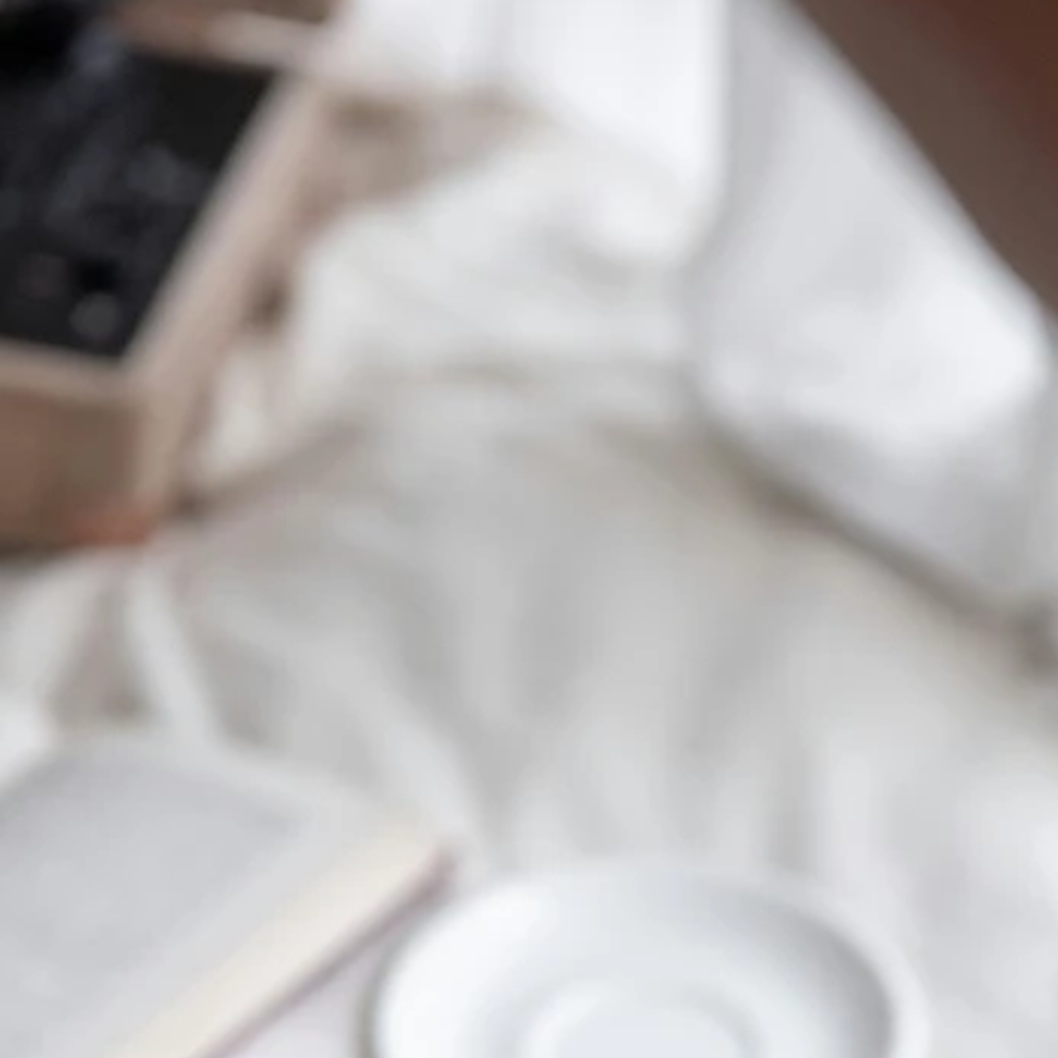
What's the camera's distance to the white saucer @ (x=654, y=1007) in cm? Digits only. 91.4
